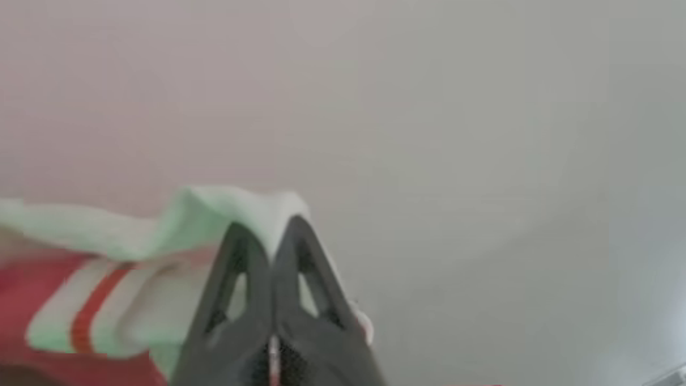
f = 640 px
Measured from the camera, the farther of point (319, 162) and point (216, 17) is point (319, 162).
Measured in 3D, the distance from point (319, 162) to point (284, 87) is 3.4 in.
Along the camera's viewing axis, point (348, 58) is 17.9 in out.
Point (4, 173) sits 16.4 in from the camera.
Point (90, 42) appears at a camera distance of 14.8 in.
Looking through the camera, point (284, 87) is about 17.8 in away.
